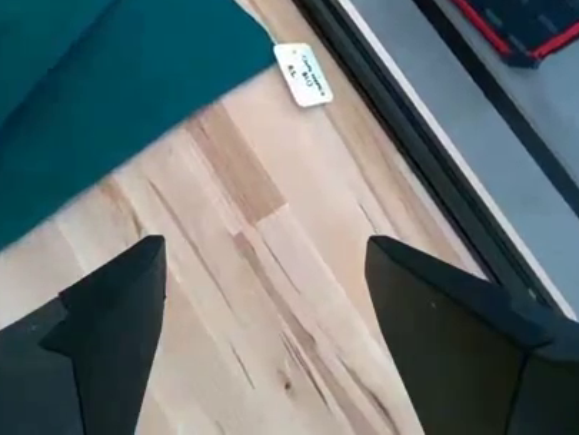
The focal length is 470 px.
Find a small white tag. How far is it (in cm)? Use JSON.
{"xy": [303, 75], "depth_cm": 33.7}
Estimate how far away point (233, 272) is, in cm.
29.0
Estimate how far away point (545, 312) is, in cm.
6.8
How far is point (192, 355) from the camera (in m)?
0.27
